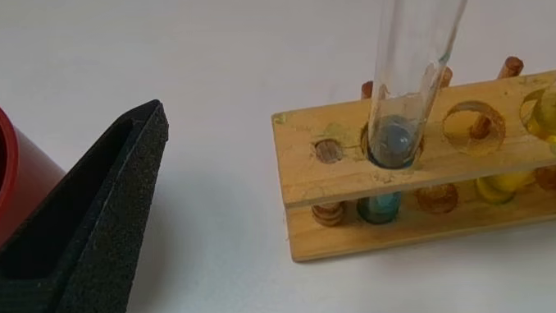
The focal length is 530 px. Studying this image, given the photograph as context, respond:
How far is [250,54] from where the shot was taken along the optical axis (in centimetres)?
32.4

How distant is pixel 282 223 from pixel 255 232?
0.015 metres

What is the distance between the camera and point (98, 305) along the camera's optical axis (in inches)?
3.62

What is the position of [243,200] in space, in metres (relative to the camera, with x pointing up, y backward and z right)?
(-0.023, -0.282, -0.017)

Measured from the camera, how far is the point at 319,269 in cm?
26.1

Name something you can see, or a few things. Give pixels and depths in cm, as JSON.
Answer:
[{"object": "wooden rack", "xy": [467, 171], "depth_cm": 18.3}]

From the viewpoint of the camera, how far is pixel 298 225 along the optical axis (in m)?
0.261

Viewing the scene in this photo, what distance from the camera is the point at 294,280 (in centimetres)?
26.1

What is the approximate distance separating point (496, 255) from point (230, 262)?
0.432 ft

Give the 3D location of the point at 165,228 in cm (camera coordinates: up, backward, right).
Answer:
(-3.7, -28.0, -5.7)

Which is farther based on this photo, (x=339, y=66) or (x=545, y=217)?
(x=339, y=66)

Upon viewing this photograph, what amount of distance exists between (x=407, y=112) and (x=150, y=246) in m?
0.170

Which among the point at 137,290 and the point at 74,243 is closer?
the point at 74,243

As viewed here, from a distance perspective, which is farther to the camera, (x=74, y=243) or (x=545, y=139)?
(x=545, y=139)

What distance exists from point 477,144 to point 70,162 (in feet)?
0.723

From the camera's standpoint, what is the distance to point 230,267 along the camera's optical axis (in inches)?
10.53

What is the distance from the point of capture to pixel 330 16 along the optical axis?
13.02 inches

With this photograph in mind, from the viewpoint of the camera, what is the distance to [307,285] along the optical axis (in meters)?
0.259
